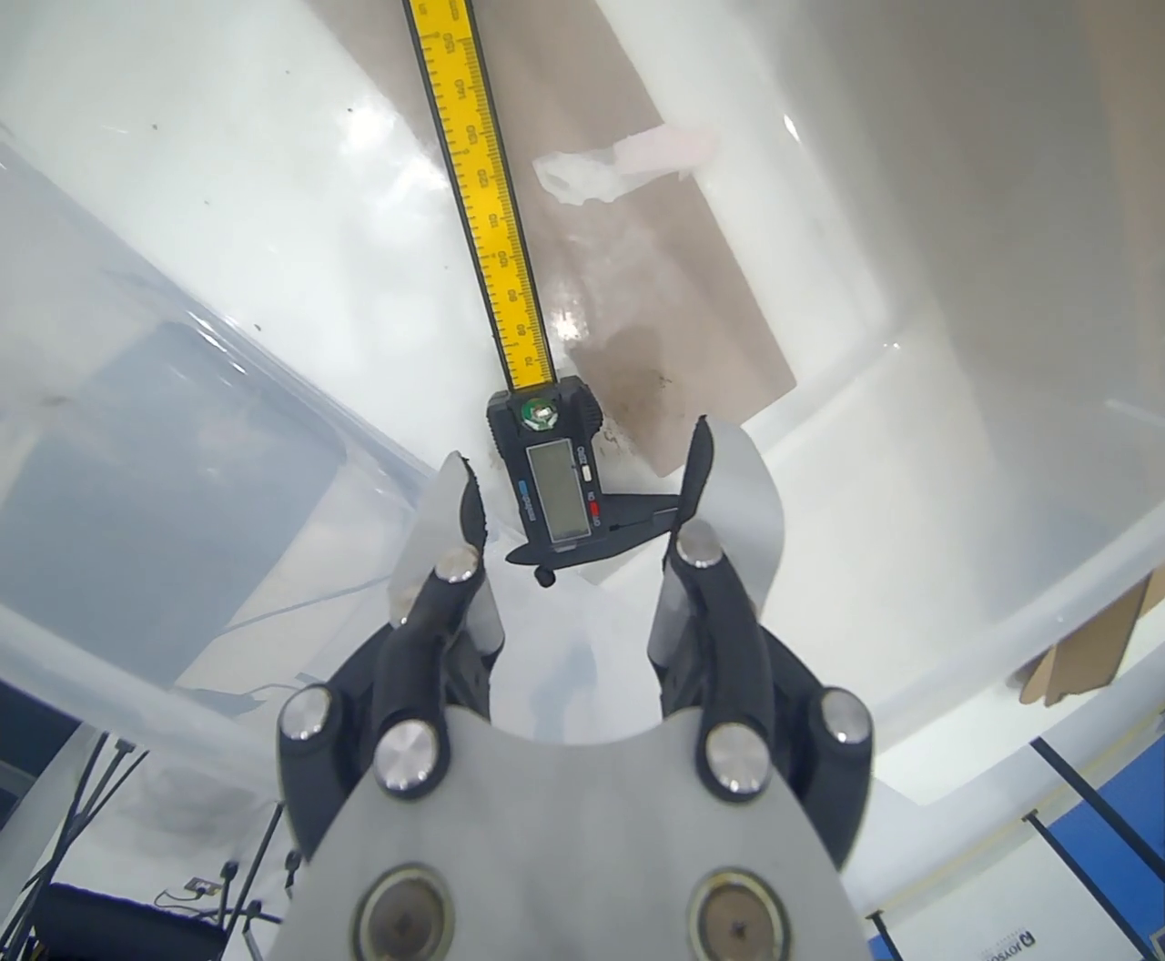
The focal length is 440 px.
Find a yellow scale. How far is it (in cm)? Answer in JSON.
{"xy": [442, 28], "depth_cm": 9.1}
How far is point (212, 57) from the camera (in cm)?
9.7
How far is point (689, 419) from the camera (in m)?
0.160
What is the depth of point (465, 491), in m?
0.107
